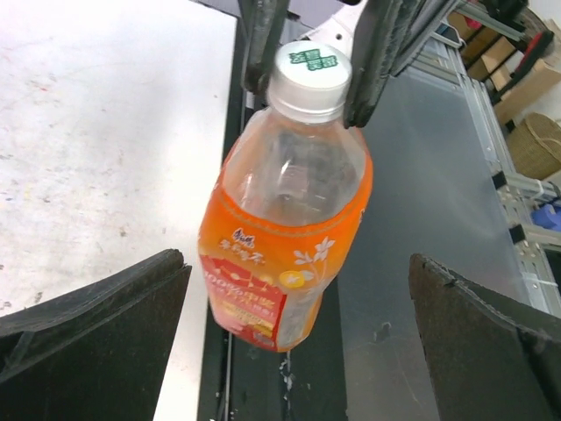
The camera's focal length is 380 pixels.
Checking: how far is the spot at (557,262) from my camera right now? (Unit: centimeters)
76.5
what depth is the spot at (437,80) at
(Unit: centimeters)
83.0
What's the depth of the spot at (522,96) in this frame? (Unit: centimeters)
211.5
Can you tell how far the spot at (261,217) is from the camera? (Unit: centimeters)
15.8
